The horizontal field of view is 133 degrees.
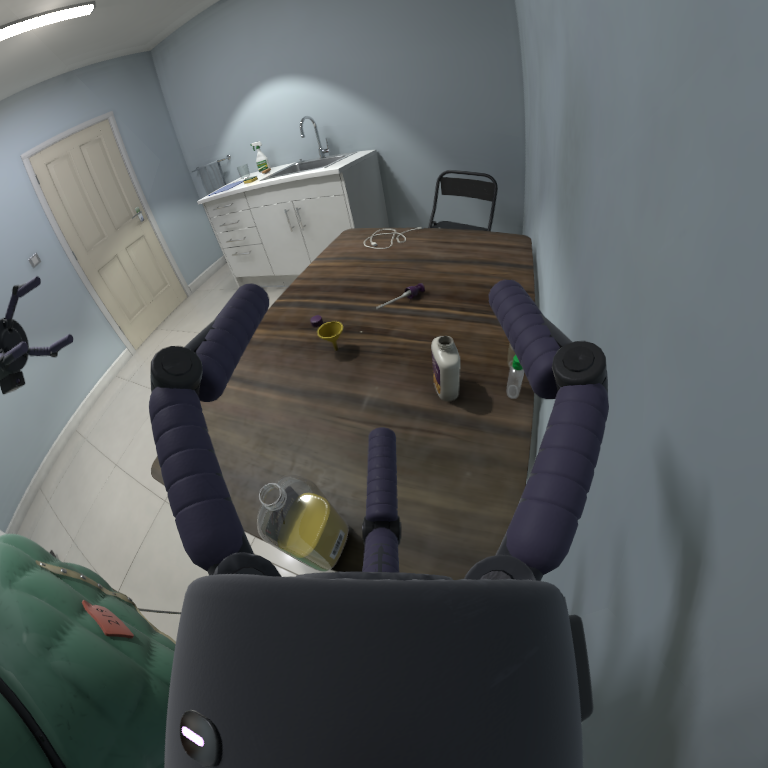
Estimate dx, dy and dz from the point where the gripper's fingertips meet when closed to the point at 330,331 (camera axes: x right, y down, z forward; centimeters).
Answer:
(-11.9, -10.7, 60.4)

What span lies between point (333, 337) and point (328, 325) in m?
0.05

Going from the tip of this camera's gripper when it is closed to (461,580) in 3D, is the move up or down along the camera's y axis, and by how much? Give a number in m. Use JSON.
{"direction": "down", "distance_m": 0.037}

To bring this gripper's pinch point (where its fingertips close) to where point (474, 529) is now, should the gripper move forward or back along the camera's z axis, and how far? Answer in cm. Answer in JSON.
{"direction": "forward", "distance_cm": 31.4}

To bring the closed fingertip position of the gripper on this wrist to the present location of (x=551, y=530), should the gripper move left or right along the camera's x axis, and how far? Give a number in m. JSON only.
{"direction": "right", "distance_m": 0.032}

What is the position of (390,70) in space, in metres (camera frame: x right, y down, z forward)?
(0.042, -2.012, 1.448)

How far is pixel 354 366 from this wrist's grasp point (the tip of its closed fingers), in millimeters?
583

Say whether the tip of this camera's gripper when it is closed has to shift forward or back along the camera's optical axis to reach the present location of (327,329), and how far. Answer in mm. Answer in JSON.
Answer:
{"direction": "forward", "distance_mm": 602}

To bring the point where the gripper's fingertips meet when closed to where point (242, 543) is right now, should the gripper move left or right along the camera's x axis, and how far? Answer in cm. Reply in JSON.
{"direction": "left", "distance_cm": 2.7}

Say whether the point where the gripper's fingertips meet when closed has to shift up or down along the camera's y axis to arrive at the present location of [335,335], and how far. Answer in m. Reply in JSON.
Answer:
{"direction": "up", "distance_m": 0.092}

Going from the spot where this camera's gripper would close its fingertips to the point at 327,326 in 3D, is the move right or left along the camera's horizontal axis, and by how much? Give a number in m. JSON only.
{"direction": "left", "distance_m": 0.126}

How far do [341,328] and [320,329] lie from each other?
0.158ft

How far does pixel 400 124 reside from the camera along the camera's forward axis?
174.6 cm

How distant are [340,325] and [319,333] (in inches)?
1.96

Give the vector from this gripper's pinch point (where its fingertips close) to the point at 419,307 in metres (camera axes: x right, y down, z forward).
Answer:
(0.091, -0.182, 0.686)

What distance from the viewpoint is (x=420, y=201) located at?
2.16m

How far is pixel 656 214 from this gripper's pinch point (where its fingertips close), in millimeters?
190

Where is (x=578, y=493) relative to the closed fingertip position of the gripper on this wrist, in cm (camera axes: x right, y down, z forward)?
(3.9, 3.2, -7.5)

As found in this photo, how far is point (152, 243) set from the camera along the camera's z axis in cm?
230.7

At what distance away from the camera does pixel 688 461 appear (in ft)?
0.32
